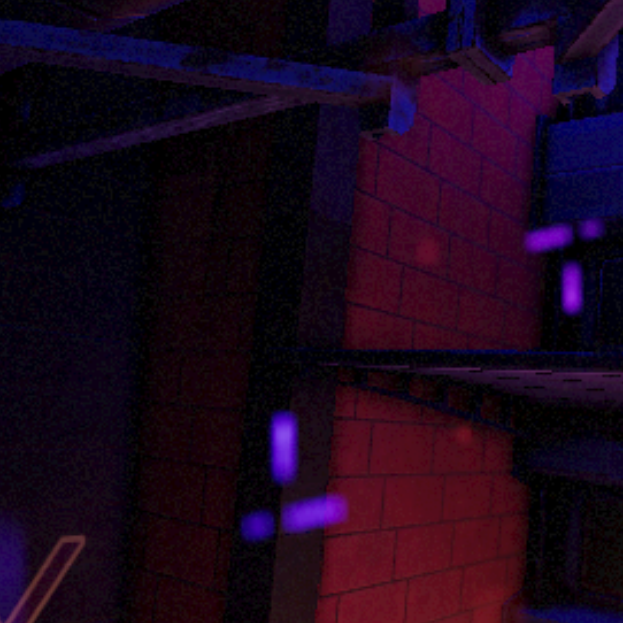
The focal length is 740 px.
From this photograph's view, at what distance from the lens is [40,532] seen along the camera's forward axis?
6.58m

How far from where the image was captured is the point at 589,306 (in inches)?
345

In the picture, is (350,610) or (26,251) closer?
(350,610)

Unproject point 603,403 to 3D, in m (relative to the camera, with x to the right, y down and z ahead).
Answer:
(3.07, 0.96, 7.22)

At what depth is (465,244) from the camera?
7.79m

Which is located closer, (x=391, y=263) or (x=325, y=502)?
(x=325, y=502)

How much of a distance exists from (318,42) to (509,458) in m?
5.05

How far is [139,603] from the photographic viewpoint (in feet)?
22.6

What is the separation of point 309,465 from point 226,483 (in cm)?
90

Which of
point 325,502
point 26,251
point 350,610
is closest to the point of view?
point 325,502

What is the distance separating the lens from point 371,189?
6.69m

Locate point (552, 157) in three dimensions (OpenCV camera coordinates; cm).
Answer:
(305, -192, 890)

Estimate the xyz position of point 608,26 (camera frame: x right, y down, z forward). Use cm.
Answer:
(113, -108, 269)

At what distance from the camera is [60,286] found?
6.98 metres

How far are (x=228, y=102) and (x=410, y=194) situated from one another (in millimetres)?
2920

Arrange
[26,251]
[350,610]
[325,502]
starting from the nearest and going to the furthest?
1. [325,502]
2. [350,610]
3. [26,251]

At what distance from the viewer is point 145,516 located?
277 inches

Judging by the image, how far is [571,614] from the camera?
7957 mm

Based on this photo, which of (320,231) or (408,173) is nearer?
(320,231)

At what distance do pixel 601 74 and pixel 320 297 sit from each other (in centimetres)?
334

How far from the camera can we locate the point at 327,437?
19.6ft

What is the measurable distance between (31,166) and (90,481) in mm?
2713

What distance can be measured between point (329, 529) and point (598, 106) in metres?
6.44
